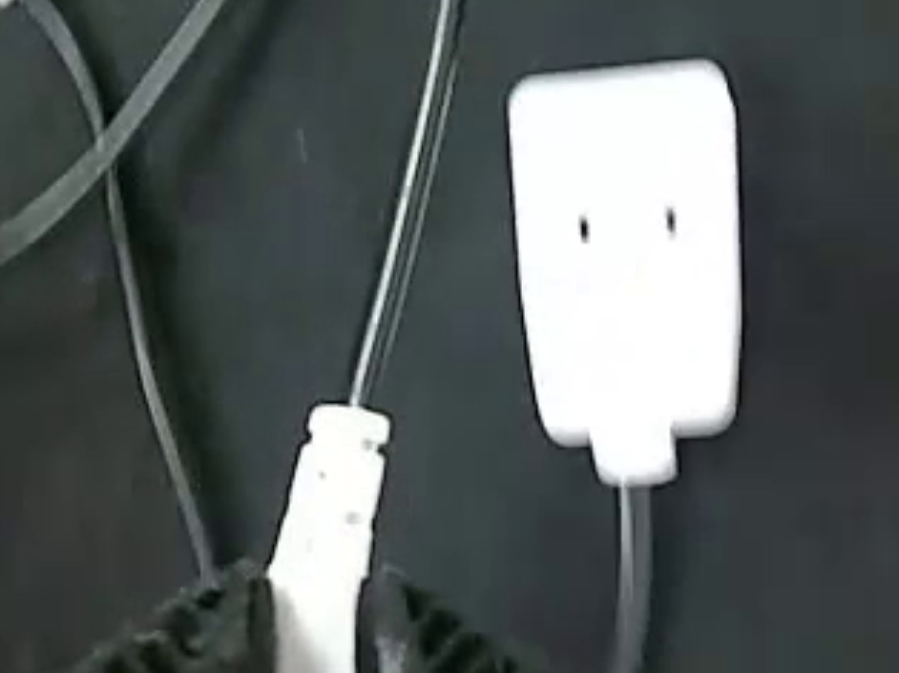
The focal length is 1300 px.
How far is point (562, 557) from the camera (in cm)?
21.3
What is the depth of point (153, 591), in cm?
21.9
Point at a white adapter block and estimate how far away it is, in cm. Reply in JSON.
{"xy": [625, 150], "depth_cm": 17.8}
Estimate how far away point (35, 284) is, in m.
0.207
